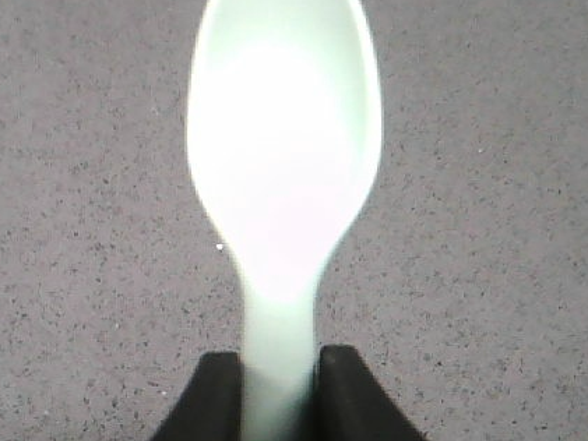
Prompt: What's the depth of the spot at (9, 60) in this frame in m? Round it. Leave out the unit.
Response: 0.52

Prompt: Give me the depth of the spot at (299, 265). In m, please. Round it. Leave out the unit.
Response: 0.12

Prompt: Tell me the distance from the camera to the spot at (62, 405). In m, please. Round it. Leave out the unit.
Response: 0.39

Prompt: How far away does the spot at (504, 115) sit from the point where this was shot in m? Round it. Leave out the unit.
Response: 0.59

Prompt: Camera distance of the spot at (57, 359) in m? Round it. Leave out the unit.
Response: 0.40

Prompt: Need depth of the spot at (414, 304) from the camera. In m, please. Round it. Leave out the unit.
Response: 0.47

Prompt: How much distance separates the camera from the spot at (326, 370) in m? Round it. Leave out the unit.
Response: 0.11

